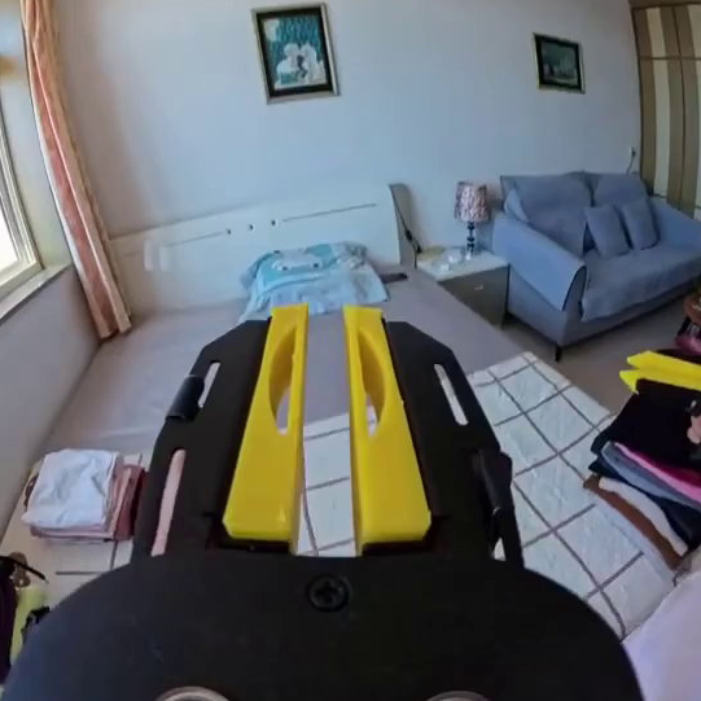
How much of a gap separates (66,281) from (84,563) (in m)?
1.702

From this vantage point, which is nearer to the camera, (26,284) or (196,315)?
(26,284)

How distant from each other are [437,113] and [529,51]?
1121mm

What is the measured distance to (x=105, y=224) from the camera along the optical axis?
2.022 metres

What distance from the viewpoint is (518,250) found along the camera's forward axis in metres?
2.395

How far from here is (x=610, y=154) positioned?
2.799 metres

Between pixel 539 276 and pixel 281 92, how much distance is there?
6.937 ft

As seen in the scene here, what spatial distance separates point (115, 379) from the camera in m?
1.704

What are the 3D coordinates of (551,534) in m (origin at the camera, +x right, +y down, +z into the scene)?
(0.557, 0.510, 0.862)

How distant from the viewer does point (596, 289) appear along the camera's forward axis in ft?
7.115

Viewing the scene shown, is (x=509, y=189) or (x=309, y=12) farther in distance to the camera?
(x=509, y=189)

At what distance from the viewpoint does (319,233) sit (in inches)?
95.85

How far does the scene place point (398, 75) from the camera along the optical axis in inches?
82.08

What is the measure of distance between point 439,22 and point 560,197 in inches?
65.41

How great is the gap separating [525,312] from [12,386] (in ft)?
10.223

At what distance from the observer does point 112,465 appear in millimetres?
934

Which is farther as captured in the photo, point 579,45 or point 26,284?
point 579,45

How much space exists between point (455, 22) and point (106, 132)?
2631mm

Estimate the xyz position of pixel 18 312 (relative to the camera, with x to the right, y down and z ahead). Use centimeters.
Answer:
(-152.1, -13.4, 122.9)

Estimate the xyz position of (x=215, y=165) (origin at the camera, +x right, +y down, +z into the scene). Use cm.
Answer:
(-87.7, -121.5, 209.0)

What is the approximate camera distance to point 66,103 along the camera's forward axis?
56.12 inches
